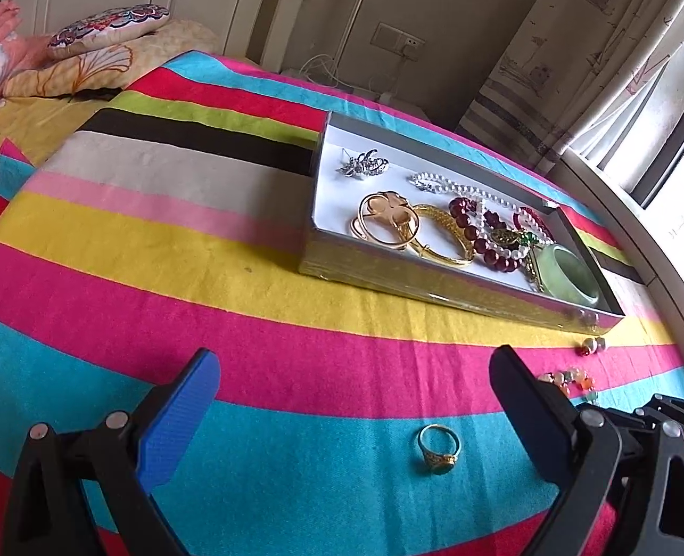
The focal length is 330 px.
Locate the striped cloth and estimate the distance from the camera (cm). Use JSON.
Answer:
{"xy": [169, 254], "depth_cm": 15.3}

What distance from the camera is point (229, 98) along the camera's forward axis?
0.297m

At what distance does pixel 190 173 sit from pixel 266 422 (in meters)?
0.167

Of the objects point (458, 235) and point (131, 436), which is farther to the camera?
point (458, 235)

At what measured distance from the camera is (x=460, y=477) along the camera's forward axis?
125 mm

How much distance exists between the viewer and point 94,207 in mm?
152

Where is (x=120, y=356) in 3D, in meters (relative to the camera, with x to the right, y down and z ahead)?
(-0.093, 0.034, 0.112)

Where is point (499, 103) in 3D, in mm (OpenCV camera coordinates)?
(444, -492, 758)

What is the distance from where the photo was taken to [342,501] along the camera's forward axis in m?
0.106

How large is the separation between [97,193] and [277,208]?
122mm

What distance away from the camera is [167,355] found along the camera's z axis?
122 millimetres

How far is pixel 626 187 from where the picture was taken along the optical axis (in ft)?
2.388

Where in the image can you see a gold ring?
(438, 449)

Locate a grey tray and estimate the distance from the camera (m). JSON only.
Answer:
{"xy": [441, 289], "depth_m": 0.179}

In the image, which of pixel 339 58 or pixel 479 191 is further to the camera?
pixel 339 58

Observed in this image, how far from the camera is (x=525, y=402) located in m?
0.083

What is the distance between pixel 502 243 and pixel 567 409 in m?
0.213

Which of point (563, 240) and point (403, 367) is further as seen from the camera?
point (563, 240)

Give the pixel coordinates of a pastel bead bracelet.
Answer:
(566, 379)

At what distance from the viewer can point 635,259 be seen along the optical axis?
43.9 centimetres
